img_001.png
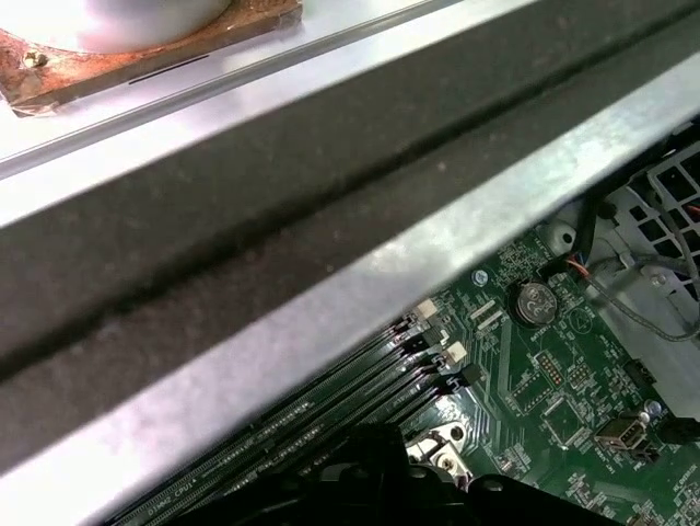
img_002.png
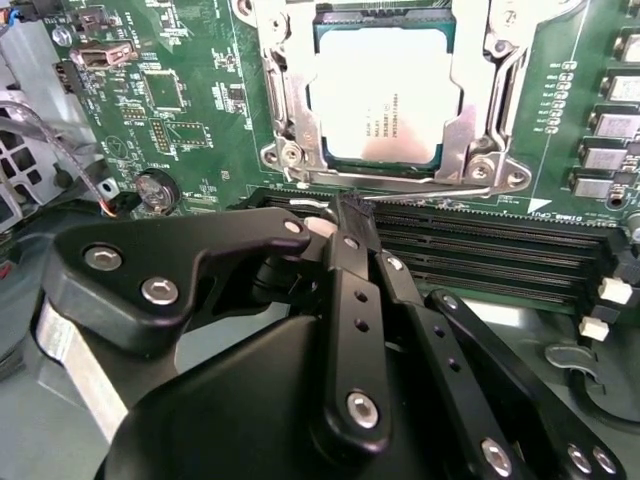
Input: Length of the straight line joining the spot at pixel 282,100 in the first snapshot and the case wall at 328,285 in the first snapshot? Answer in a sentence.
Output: Measured in 3D, the distance from the spot at pixel 282,100 in the first snapshot to the case wall at 328,285 in the first snapshot is 0.227 m.
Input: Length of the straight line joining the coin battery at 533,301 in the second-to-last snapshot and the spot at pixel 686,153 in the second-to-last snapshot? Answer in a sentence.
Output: The vector from the coin battery at 533,301 in the second-to-last snapshot to the spot at pixel 686,153 in the second-to-last snapshot has a length of 0.101 m.
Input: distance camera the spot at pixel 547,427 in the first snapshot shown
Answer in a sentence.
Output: As far as I can tell, the spot at pixel 547,427 in the first snapshot shown is 0.187 m from the camera.
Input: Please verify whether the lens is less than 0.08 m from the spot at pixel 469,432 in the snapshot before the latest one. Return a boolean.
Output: False
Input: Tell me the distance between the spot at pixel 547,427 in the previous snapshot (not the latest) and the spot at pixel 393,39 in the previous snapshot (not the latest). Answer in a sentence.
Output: The straight-line distance between the spot at pixel 547,427 in the previous snapshot (not the latest) and the spot at pixel 393,39 in the previous snapshot (not the latest) is 0.230 m.
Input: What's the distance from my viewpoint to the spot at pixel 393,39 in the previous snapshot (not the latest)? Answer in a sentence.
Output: Looking through the camera, the spot at pixel 393,39 in the previous snapshot (not the latest) is about 0.263 m away.
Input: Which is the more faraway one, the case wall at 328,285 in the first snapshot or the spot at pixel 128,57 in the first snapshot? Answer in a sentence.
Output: Measured from the camera, the farther of the case wall at 328,285 in the first snapshot and the spot at pixel 128,57 in the first snapshot is the spot at pixel 128,57 in the first snapshot.
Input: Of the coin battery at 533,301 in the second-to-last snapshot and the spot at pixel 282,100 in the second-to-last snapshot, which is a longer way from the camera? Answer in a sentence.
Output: Of the two, the coin battery at 533,301 in the second-to-last snapshot and the spot at pixel 282,100 in the second-to-last snapshot, the farther is the spot at pixel 282,100 in the second-to-last snapshot.
